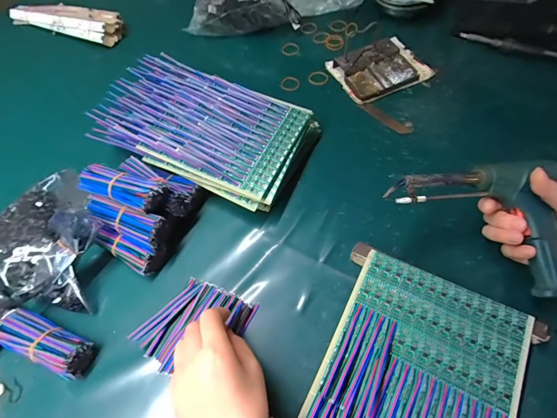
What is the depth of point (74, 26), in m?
0.68
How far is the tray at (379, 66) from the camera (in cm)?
54.8
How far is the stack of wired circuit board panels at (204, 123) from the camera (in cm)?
47.7
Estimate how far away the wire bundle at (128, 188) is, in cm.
38.6
